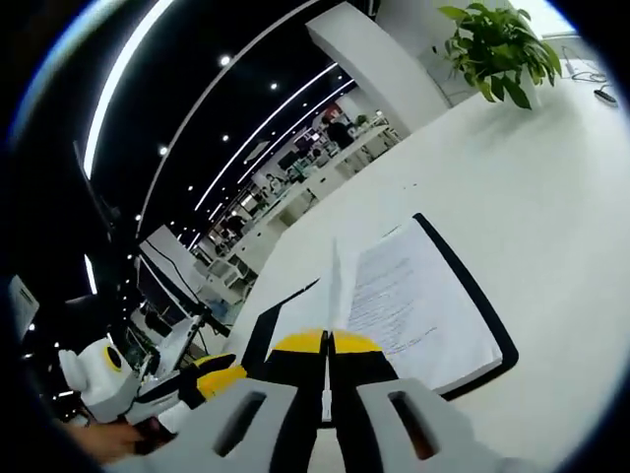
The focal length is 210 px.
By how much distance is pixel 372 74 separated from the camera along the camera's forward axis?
6.231 feet

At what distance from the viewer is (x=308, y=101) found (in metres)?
5.301

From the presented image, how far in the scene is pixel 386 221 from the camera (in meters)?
0.446

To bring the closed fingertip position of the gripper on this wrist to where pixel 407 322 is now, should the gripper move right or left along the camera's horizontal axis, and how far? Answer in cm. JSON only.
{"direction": "right", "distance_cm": 8.9}

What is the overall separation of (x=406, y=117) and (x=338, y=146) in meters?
2.382

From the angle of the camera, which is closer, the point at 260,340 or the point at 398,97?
the point at 260,340

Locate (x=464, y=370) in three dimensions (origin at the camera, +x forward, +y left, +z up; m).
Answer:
(0.119, -0.117, -0.106)

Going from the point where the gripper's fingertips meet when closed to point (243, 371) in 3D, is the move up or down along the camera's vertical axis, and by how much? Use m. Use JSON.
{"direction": "down", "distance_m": 0.051}

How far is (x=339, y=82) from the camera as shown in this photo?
5057 millimetres

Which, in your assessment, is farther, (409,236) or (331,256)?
(331,256)

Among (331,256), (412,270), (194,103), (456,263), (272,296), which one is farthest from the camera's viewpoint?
(194,103)

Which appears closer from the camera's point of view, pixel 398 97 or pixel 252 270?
pixel 398 97

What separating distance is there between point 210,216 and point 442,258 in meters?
6.468

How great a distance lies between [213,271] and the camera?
10.507ft

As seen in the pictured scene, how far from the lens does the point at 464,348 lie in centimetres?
13.4

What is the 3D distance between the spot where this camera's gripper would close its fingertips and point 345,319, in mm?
173

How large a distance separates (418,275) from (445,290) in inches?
2.02

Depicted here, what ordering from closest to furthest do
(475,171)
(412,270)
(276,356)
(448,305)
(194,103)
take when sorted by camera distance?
1. (276,356)
2. (448,305)
3. (412,270)
4. (475,171)
5. (194,103)

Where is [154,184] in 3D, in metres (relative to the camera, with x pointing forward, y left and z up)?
(2.572, 2.883, 0.974)

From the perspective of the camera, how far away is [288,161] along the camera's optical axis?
18.121ft

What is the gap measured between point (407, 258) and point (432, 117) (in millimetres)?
2745

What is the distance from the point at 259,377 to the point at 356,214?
1.875 ft

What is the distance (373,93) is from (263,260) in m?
2.773

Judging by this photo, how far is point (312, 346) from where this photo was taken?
0.286ft

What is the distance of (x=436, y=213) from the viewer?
12.98 inches

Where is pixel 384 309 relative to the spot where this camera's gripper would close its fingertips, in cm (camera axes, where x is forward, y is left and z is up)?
(12.3, -7.4, -2.5)

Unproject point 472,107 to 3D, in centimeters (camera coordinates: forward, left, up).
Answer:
(57.4, -63.4, 57.1)
